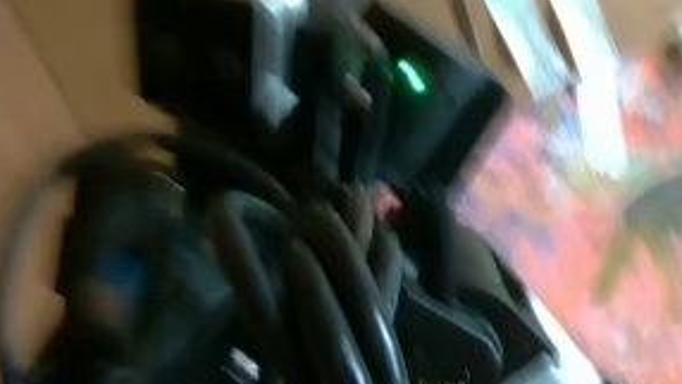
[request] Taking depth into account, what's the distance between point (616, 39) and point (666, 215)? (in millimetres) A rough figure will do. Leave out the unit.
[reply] 264
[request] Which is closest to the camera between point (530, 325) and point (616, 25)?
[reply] point (530, 325)
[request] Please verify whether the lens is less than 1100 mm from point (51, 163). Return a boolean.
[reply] True
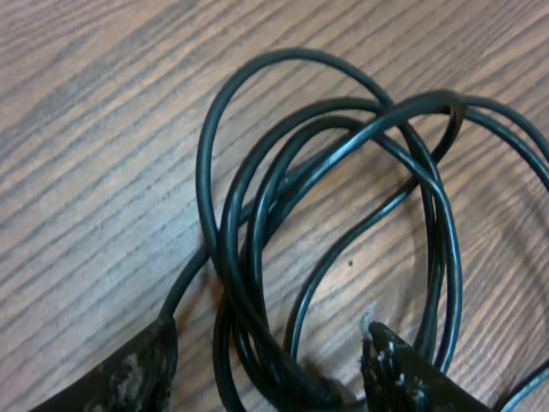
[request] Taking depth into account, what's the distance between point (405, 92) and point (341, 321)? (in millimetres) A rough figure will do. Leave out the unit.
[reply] 118
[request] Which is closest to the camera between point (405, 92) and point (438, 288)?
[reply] point (438, 288)
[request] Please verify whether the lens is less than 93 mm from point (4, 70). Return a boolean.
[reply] False
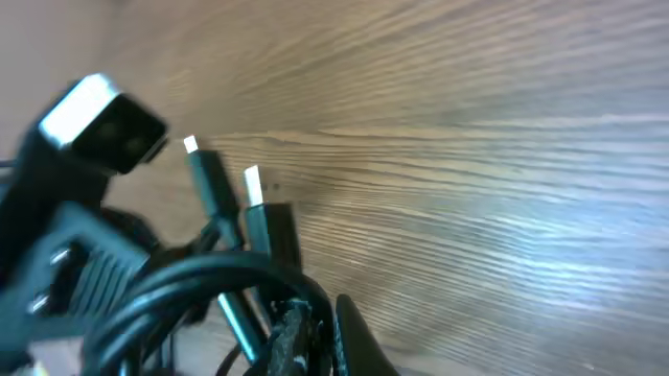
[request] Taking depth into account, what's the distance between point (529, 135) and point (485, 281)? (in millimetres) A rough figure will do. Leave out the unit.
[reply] 100
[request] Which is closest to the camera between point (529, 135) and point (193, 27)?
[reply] point (529, 135)
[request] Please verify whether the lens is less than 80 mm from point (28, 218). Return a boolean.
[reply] False
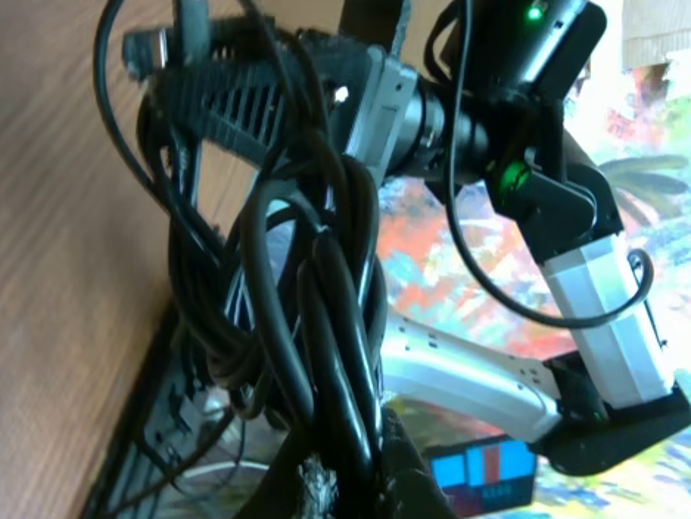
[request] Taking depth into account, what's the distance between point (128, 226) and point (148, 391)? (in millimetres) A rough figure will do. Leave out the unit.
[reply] 133
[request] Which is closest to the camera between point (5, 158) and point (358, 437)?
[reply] point (358, 437)
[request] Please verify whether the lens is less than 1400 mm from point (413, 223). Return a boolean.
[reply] True
